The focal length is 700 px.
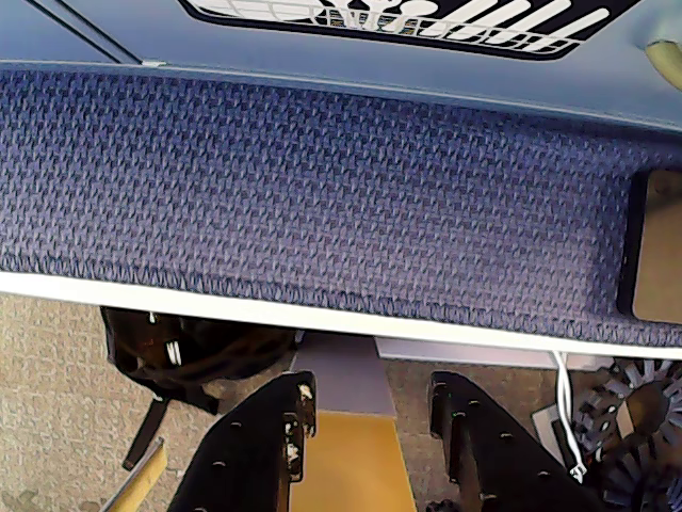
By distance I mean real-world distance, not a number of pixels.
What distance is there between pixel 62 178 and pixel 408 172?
144 millimetres

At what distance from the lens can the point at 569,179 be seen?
0.288 meters

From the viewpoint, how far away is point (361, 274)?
0.954 ft

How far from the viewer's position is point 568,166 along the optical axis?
0.944 feet

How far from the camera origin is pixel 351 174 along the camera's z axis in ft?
0.936

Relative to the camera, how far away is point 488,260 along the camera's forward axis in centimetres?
29.2

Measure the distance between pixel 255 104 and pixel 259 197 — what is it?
38mm

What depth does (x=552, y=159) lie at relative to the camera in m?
0.287

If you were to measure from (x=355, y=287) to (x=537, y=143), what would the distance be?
96 millimetres

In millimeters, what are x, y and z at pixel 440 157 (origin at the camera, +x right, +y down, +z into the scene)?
(31, -39, 286)

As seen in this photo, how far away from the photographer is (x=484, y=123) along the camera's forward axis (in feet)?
0.938

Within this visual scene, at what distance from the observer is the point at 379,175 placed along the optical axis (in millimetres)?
286

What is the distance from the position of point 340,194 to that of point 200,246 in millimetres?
62

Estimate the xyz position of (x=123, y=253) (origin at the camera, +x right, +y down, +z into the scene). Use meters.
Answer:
(-0.101, 0.000, 0.288)

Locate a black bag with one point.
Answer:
(193,347)
